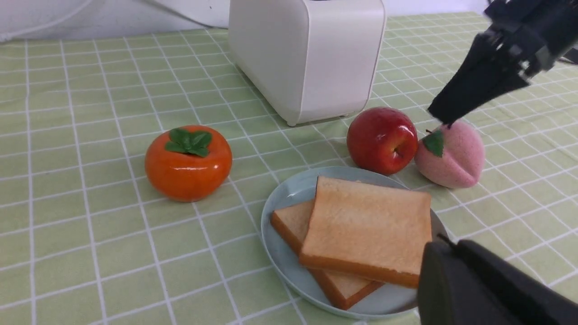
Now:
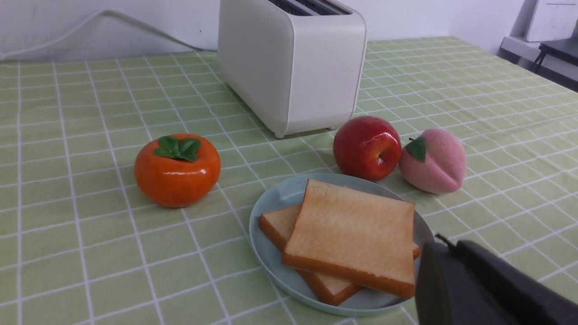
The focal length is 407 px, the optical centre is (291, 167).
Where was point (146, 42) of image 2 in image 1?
[155, 20]
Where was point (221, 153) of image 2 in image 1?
[232, 143]
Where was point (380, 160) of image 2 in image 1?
[395, 154]
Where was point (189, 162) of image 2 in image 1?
[200, 157]
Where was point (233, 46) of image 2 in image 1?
[245, 28]
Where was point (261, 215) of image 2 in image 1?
[272, 212]
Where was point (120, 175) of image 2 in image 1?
[131, 166]
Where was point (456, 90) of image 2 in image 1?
hidden
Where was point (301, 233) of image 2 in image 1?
[313, 233]
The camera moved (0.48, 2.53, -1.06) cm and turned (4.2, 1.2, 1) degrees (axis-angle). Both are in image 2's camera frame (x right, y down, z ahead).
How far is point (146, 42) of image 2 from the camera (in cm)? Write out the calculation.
Match in image 1: (155, 20)
Lens distortion: small
Corrected for the turn = (155, 20) rotated by (-4.2, -1.2, -1) degrees = (146, 54)
Shift in y = 54 - 42 = 12 px
Pixels from centre = 54 - 167 = -113 px
Depth = (focal length * move down - pixels from centre * move ahead) / shift = (407 * 2.53 - (-113) * (-1.06)) / 12 = (1029.71 - 119.78) / 12 = 909.93 / 12 = 75.8 cm
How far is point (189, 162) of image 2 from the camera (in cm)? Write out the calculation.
Match in image 1: (200, 157)
Lens distortion: small
Corrected for the turn = (200, 157) rotated by (-4.2, -1.2, -1) degrees = (191, 189)
Shift in y = 189 - 162 = 27 px
Pixels from centre = 189 - 167 = 22 px
Depth = (focal length * move down - pixels from centre * move ahead) / shift = (407 * 2.53 - 22 * (-1.06)) / 27 = (1029.71 - (-23.32)) / 27 = 1053.03 / 27 = 39.0 cm
